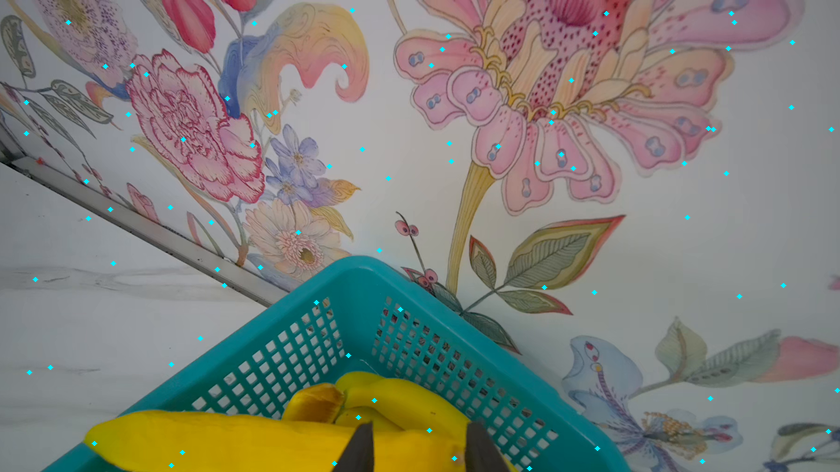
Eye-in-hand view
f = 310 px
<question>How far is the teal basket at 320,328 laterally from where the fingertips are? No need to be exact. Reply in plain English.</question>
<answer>To be in line with the teal basket at 320,328, the fingertips should slide 9 cm to the left.</answer>
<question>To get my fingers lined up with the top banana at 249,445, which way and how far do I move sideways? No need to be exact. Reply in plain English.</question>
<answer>To be in line with the top banana at 249,445, the fingertips should slide 9 cm to the left.</answer>
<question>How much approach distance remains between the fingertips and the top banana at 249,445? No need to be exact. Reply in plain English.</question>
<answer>Projected onto the approach axis, the distance from the fingertips to the top banana at 249,445 comes to 4 cm.</answer>
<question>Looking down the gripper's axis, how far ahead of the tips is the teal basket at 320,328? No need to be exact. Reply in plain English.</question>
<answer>The along-axis distance from the fingertips to the teal basket at 320,328 works out to 16 cm.</answer>
